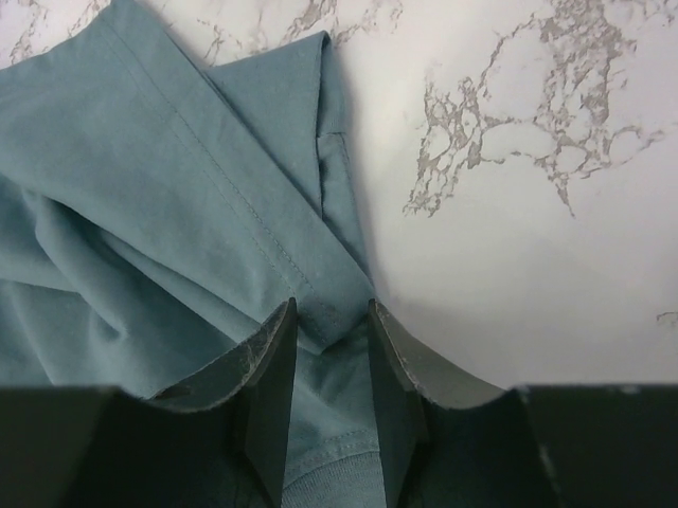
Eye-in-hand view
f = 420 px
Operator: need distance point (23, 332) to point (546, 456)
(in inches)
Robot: 9.2 inches
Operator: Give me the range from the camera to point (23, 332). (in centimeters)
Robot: 19.6 centimeters
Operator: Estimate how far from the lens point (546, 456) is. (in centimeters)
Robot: 3.2 centimeters
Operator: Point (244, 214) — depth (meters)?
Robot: 0.160 meters
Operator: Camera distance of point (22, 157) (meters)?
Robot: 0.182 meters
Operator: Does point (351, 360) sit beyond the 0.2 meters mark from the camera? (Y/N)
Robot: N
